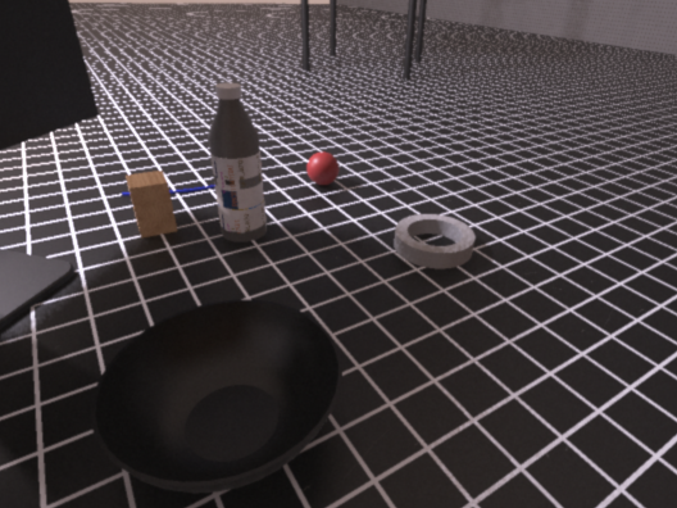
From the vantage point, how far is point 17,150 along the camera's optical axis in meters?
0.925

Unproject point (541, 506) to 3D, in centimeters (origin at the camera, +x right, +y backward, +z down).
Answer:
(14.8, -32.4, 18.4)

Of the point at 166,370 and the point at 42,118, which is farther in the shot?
the point at 42,118

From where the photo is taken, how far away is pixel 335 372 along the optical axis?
0.364 m

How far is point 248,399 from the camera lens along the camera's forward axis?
0.403 metres

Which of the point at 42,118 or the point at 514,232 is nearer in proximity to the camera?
the point at 42,118

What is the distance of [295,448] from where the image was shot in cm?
30.0

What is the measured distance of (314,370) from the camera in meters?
0.396

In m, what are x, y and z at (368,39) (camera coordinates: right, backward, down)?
(0.173, -2.543, -1.214)

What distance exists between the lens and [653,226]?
691mm

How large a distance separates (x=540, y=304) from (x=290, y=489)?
1.143 ft

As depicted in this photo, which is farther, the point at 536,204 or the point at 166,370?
the point at 536,204

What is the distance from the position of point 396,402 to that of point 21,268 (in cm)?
47.0

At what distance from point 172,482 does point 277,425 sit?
4.37 inches

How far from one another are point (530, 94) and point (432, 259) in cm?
115.6

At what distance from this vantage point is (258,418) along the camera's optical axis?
386 mm

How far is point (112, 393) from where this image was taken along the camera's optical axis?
354mm
